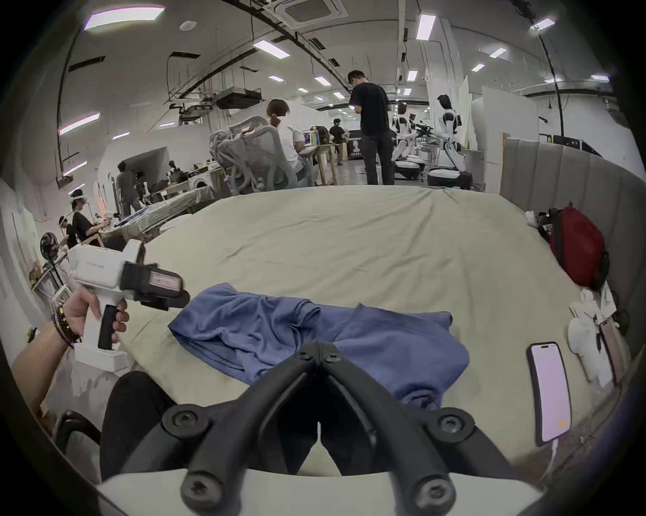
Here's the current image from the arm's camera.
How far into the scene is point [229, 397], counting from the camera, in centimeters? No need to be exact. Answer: I'd estimate 18 centimeters.
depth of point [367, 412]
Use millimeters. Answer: Maybe 51 millimeters.
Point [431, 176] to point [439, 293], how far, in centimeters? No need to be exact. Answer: approx 285 centimeters
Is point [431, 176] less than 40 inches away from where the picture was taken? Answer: No.
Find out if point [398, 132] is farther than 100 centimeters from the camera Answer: Yes.
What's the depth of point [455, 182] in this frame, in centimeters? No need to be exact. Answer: I'd say 221 centimeters.
